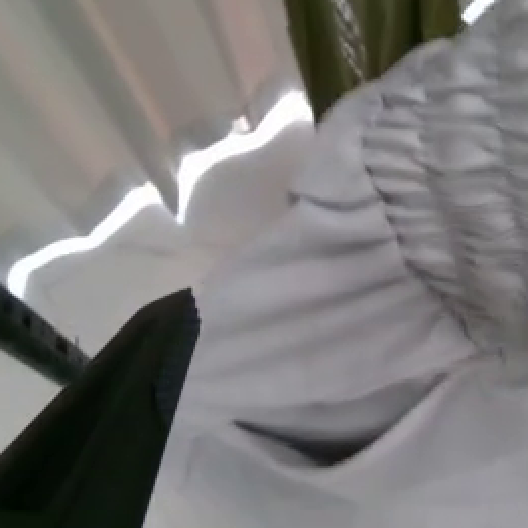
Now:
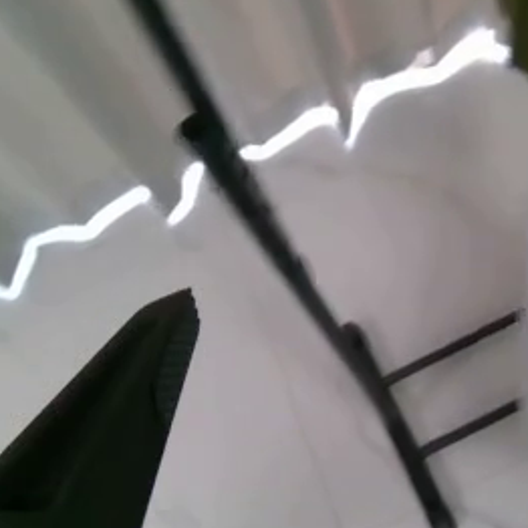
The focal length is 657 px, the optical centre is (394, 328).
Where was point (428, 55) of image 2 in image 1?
[244, 121]
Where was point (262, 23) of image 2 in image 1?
[61, 115]
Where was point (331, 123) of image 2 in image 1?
[158, 201]
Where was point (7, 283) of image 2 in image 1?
out of view
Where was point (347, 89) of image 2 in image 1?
[168, 165]
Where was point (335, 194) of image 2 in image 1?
[171, 274]
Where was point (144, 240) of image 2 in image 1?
out of view
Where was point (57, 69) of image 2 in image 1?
out of view
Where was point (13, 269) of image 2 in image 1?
out of view
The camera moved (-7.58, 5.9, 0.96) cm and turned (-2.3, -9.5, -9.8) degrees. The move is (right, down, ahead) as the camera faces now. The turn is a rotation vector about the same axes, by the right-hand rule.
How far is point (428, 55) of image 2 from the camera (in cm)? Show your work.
Match in image 1: (244, 121)
Lens distortion: small
Without the rotation = (244, 121) rotated by (2.3, 9.5, 9.8) degrees = (393, 83)
Parallax in x = 393 - 428 = -35 px
Pixels from centre = 393 - 394 = -1 px
Depth = (focal length * move right - pixels from centre * move ahead) / parallax = (657 * (-7.58) - (-1) * 0.96) / (-35) = (-4980.06 - (-0.96)) / (-35) = -4979.1 / (-35) = 142.3 cm
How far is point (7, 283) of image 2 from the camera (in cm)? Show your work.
Match in image 1: out of view, so can't triangulate
Estimated depth ≈ 138.0 cm
